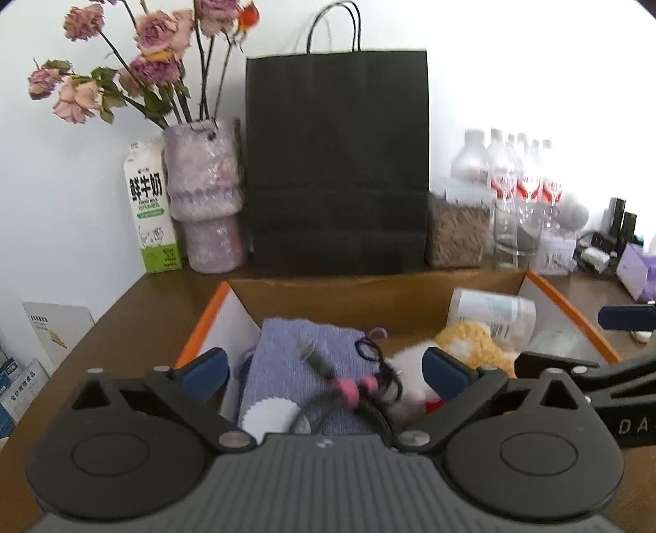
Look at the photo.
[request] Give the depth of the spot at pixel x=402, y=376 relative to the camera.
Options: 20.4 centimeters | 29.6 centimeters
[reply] 20.4 centimeters
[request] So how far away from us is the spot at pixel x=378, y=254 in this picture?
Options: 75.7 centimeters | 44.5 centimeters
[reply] 44.5 centimeters
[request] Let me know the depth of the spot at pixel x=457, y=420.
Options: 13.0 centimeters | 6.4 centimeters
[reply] 6.4 centimeters
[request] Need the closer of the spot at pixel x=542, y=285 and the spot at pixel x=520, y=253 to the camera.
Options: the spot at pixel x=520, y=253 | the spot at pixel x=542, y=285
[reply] the spot at pixel x=542, y=285
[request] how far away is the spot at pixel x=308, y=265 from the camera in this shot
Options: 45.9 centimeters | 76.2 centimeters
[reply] 45.9 centimeters
